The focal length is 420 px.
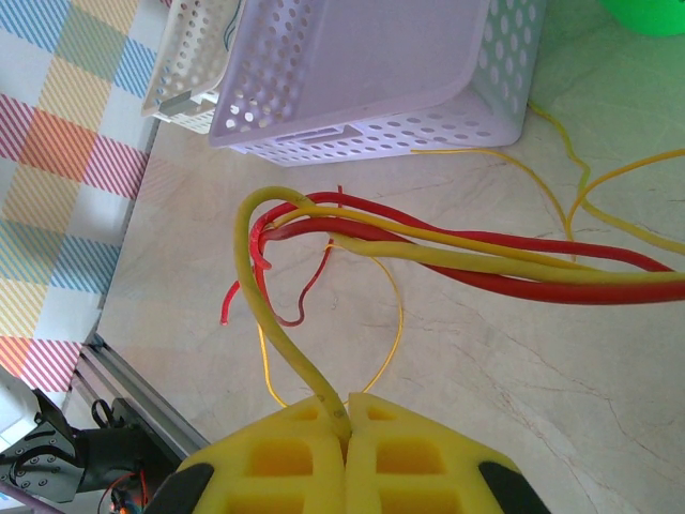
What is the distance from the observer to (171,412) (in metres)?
0.465

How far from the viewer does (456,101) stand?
21.1 cm

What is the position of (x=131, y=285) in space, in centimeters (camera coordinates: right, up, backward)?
(-31.1, -4.0, -63.0)

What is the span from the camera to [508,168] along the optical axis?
0.846 ft

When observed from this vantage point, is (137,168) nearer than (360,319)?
No

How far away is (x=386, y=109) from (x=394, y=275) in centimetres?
11.9

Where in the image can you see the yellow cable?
(280, 344)

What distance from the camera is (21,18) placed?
24.01 inches

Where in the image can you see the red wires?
(642, 291)

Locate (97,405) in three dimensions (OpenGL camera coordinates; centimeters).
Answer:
(-33.4, -20.4, -58.1)

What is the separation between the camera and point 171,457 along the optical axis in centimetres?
43.3

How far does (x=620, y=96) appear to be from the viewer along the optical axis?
0.223 meters

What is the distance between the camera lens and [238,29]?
37.8cm

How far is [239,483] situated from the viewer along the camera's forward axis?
6.0 centimetres

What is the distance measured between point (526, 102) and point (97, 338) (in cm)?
74.2

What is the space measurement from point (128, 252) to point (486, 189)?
1.936 feet

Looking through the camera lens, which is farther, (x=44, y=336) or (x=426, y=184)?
(x=44, y=336)

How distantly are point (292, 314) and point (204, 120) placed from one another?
0.922 feet
